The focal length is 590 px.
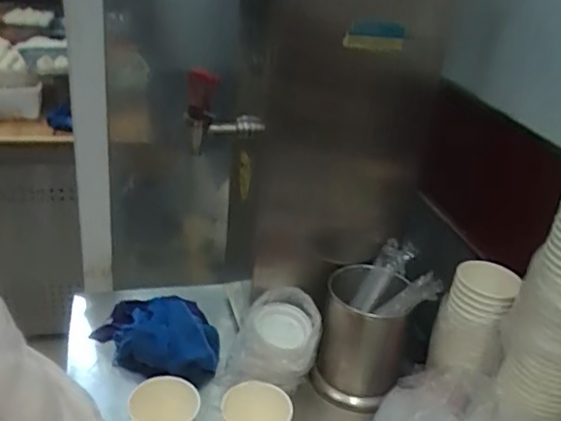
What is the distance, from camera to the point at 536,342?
639 mm

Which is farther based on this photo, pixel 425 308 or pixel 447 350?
pixel 425 308

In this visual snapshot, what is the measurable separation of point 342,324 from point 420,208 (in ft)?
0.869

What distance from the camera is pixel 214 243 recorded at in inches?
55.23

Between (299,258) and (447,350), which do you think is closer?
(447,350)

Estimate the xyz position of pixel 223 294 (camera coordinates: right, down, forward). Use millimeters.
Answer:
(-103, 154, 1070)

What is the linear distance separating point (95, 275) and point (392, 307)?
572 millimetres

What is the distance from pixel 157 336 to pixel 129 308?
0.295 ft

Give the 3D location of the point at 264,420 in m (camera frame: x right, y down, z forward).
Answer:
(-0.019, 0.245, 0.683)

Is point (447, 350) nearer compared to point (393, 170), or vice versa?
point (447, 350)

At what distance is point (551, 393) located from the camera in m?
0.658

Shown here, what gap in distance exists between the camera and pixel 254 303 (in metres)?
0.892

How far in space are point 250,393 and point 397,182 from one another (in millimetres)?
459

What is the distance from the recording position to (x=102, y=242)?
108.5cm

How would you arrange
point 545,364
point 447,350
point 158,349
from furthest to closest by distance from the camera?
1. point 158,349
2. point 447,350
3. point 545,364

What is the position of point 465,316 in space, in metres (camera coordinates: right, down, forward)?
(0.244, 0.140, 0.774)

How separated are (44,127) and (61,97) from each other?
0.359 feet

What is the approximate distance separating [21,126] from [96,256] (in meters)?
0.953

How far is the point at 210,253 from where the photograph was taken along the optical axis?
1411 mm

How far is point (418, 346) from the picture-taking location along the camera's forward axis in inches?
39.78

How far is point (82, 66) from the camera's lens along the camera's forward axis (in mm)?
957

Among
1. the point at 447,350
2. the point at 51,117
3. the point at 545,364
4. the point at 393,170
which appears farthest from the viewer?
the point at 51,117

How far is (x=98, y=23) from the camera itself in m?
0.909
